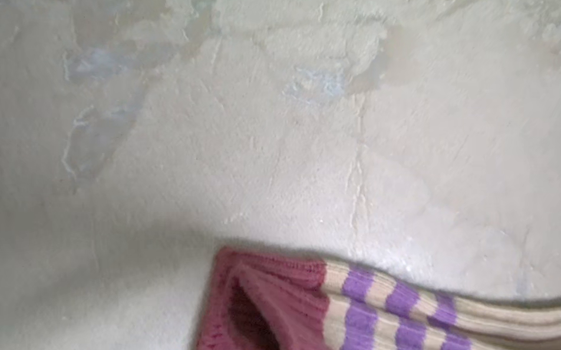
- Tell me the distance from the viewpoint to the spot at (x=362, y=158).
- 148 mm
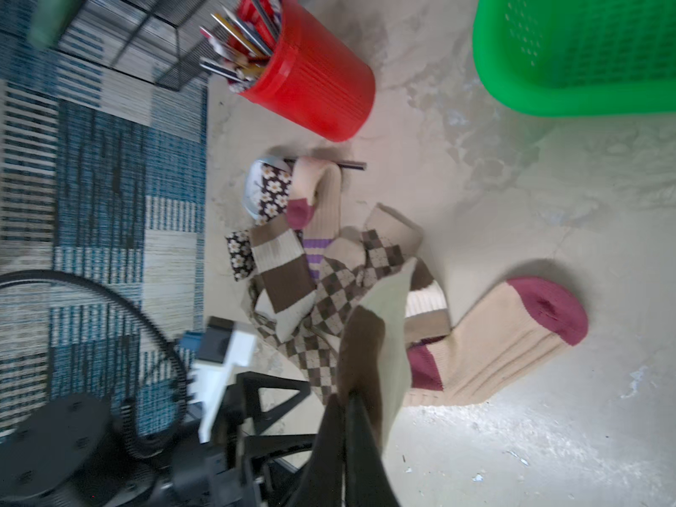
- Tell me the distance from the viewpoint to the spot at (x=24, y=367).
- 508 mm
